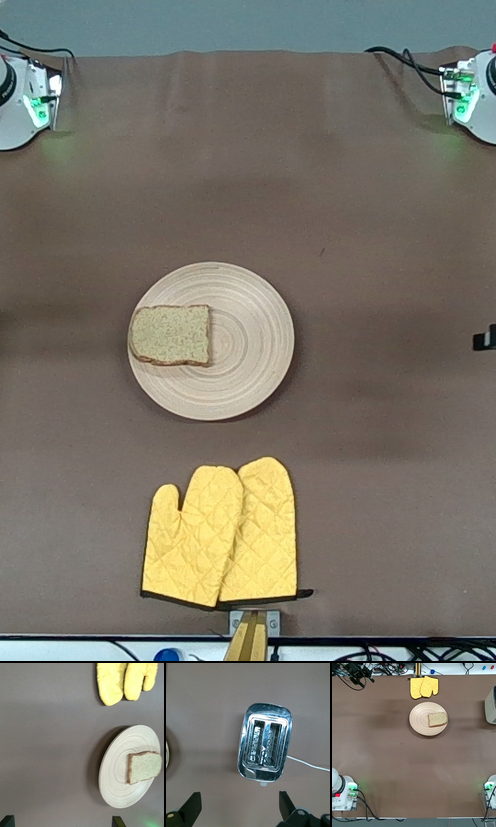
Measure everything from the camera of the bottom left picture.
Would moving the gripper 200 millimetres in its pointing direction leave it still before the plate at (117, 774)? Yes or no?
Yes
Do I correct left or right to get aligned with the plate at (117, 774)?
right
